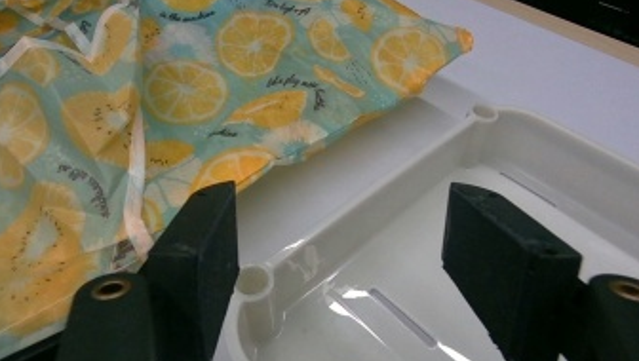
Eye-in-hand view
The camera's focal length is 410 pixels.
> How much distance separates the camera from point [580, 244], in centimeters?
Looks like 22.3 cm.
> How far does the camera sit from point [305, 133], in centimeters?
About 21.1 cm from the camera.
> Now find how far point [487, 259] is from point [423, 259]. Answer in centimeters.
roughly 13.0 cm
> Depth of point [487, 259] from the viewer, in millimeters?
About 81 mm from the camera.
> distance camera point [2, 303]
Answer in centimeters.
Its depth is about 13.4 cm.
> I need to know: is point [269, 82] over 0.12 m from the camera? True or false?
true
